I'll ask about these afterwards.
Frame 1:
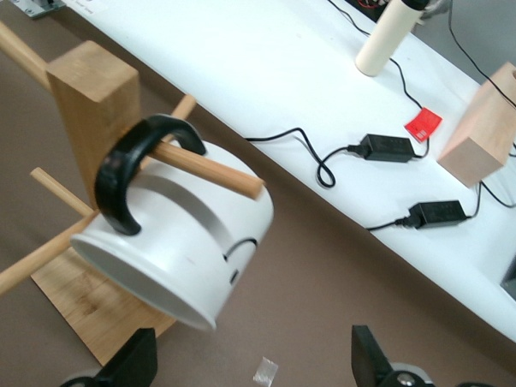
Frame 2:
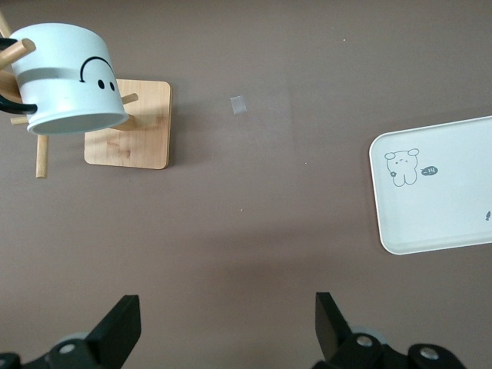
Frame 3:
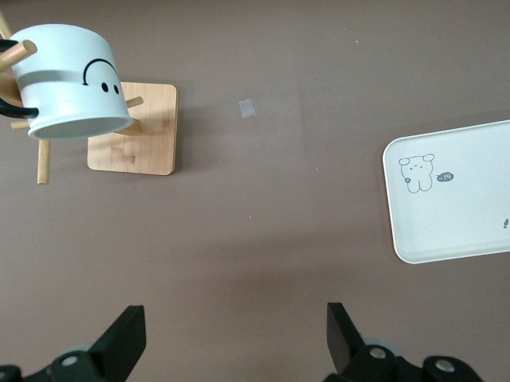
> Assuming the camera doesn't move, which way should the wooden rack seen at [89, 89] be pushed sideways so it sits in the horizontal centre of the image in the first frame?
Right
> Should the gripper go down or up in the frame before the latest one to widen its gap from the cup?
Down
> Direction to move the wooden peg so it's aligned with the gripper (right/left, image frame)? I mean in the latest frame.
Right
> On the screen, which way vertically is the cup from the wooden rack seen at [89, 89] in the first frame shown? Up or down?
Down
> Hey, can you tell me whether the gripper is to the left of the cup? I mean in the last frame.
No
